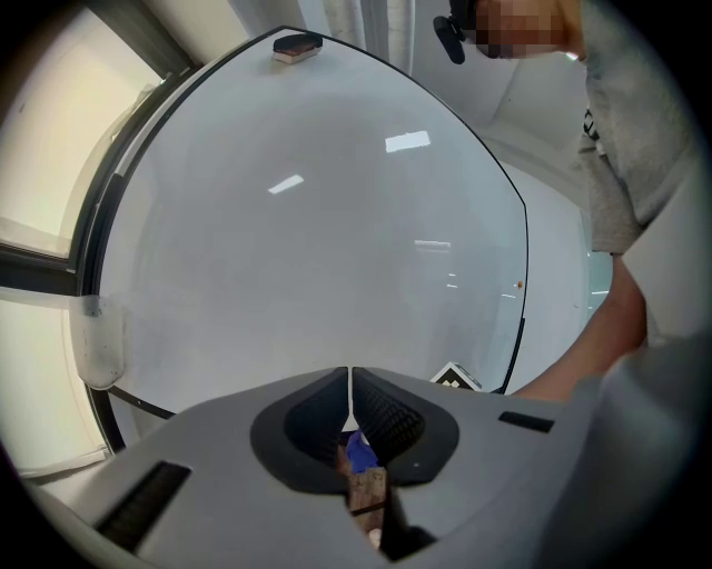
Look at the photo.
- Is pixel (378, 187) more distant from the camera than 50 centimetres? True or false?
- False
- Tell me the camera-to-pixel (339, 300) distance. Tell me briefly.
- 22.4 centimetres, roughly.
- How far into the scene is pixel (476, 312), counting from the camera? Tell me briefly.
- Its depth is about 36.6 centimetres.
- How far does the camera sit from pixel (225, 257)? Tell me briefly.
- Estimated at 16.9 centimetres.
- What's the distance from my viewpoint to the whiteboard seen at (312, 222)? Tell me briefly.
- Somewhere near 20.6 centimetres.
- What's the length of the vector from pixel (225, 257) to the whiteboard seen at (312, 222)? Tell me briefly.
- About 11.5 centimetres.
